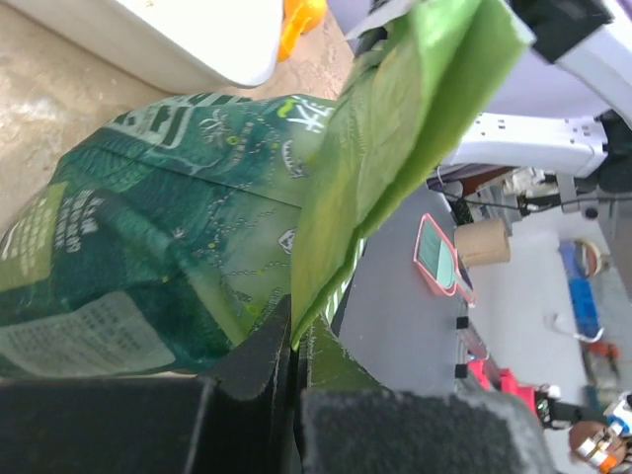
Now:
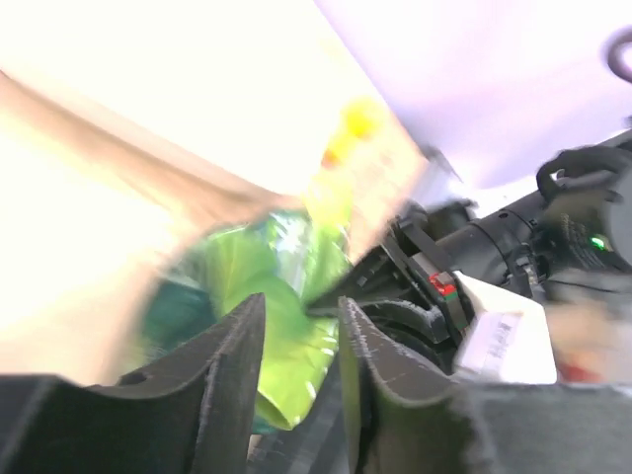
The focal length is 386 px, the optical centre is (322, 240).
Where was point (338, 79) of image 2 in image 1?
out of view
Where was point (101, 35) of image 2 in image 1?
out of view
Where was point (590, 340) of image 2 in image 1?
[491, 254]
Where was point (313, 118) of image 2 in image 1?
out of view
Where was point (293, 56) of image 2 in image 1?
out of view
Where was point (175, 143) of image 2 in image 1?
out of view
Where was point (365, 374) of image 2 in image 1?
on the gripper
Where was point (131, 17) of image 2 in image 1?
out of view
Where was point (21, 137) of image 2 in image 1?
out of view
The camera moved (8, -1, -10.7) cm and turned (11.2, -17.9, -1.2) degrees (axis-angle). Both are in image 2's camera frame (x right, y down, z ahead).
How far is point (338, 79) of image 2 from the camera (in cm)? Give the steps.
In image 1: out of view, so can't triangulate
Estimated depth ≈ 69.7 cm
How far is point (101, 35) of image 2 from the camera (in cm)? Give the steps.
In image 1: out of view, so can't triangulate
Estimated depth ≈ 42.2 cm
